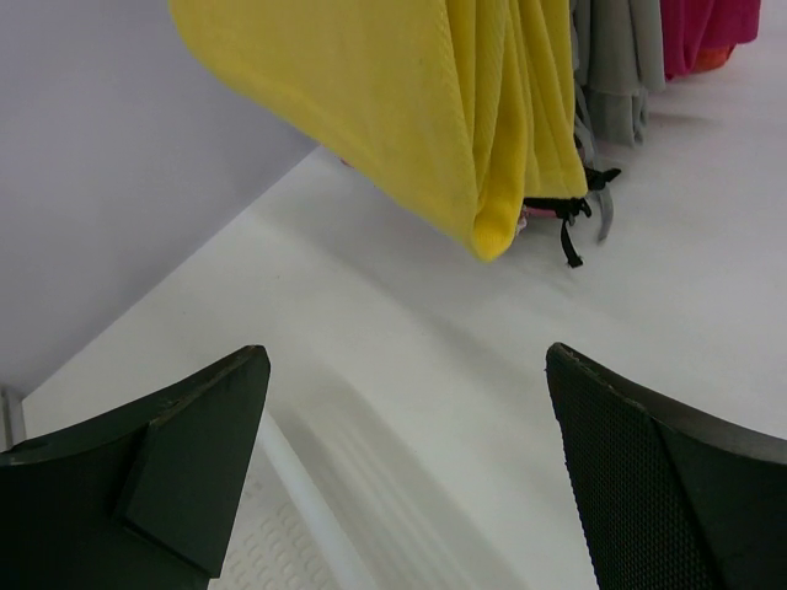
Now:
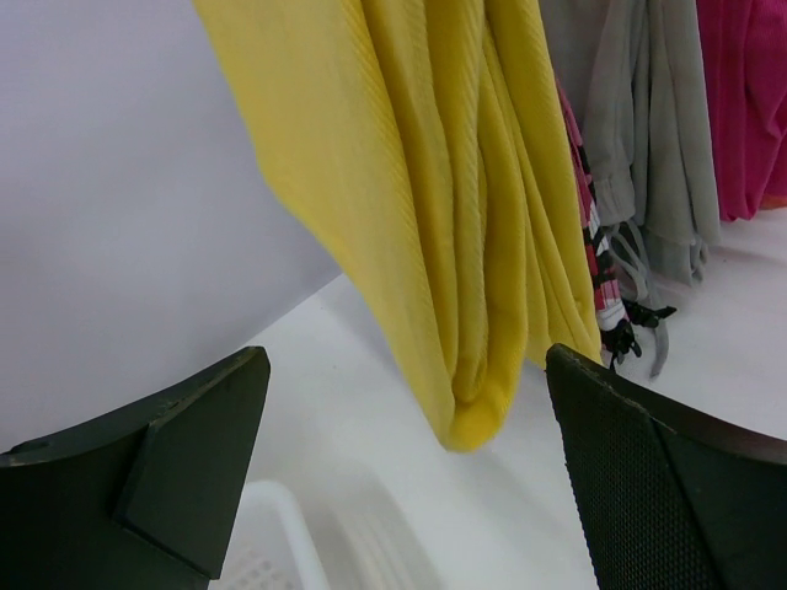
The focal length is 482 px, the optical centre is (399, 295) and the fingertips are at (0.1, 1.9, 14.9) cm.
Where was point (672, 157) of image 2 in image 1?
[617, 2]
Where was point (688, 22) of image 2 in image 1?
out of view
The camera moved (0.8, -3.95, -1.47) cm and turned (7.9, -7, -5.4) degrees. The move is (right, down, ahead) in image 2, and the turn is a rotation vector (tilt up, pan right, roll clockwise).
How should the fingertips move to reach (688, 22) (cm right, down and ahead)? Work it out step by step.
Match in image 1: out of view, so can't triangulate
Depth by eye ≈ 25.1 cm
Right of the camera ≈ 15.2 cm
Down from the camera ≈ -14.4 cm
Offset = (right, down, depth) - fingertips = (15.2, -14.4, 25.1) - (0.1, 1.9, 14.9) = (15.1, -16.3, 10.2) cm
Would closing now pinch that exact spot? no
